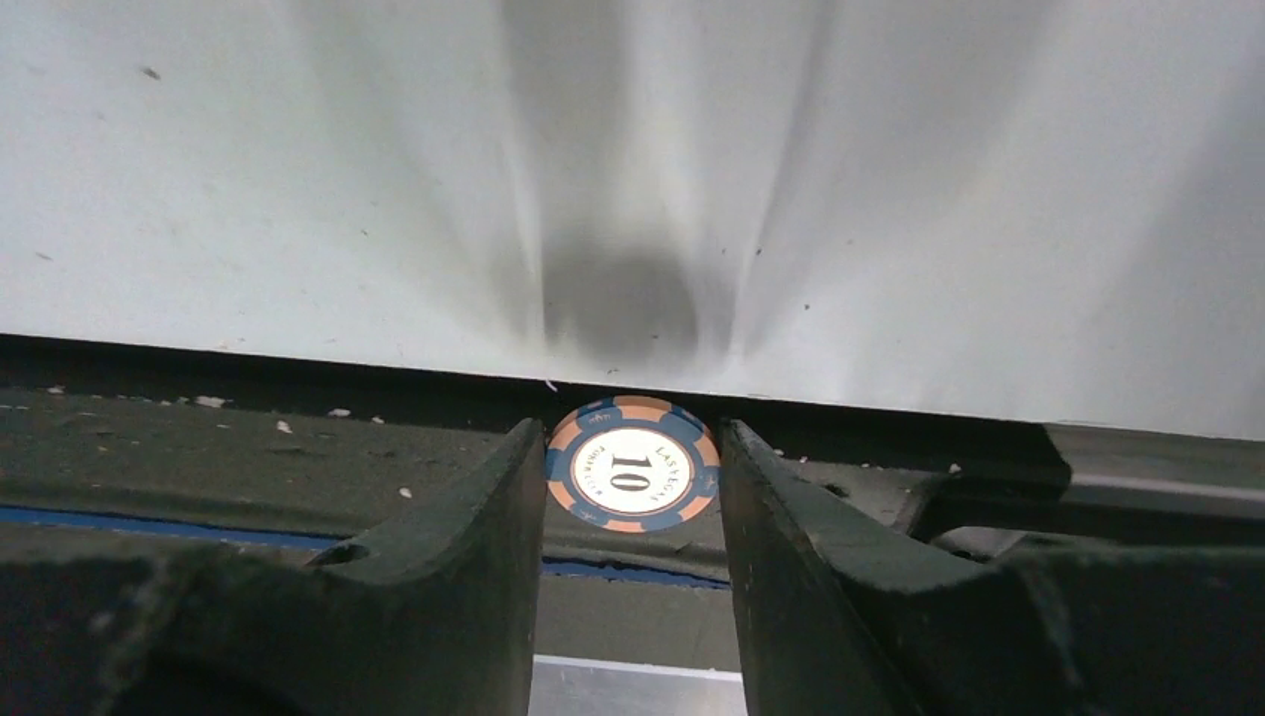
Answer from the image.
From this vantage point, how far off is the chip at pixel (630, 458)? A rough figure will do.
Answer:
6 inches.
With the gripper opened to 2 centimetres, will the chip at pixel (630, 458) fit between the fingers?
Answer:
No.
